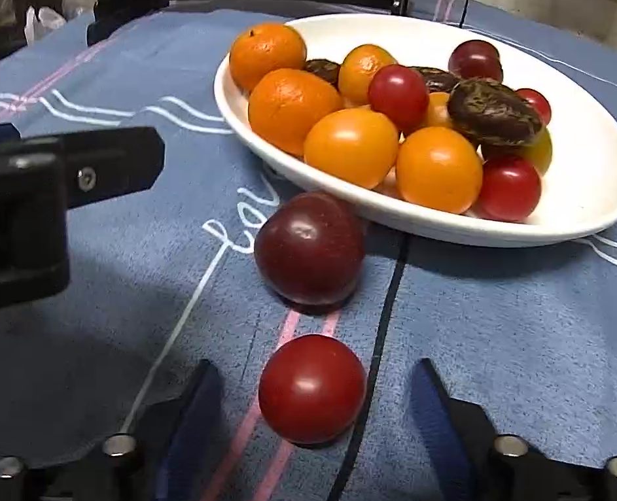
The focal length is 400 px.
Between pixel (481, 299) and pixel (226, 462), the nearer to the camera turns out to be pixel (226, 462).
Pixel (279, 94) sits 17 cm from the camera.
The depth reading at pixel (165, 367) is 13 cm.
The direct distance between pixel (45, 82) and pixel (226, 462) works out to 37 cm.
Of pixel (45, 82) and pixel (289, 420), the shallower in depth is pixel (289, 420).
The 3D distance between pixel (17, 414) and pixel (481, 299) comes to 19 cm.
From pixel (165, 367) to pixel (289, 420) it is 5 cm.
